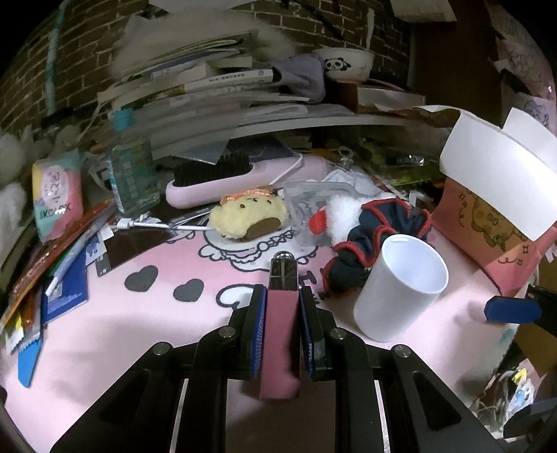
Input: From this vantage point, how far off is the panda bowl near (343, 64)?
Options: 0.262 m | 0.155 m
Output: 0.262 m
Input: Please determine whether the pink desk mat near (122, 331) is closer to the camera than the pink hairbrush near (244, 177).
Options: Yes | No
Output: Yes
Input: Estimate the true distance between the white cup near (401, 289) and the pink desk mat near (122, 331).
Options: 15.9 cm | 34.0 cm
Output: 15.9 cm
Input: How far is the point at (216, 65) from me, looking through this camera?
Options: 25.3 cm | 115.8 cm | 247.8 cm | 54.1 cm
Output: 25.3 cm
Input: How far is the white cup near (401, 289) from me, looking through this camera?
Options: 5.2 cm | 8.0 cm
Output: 8.0 cm
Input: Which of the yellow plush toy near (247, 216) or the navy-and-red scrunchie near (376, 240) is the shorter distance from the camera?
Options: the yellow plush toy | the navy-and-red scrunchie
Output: the navy-and-red scrunchie
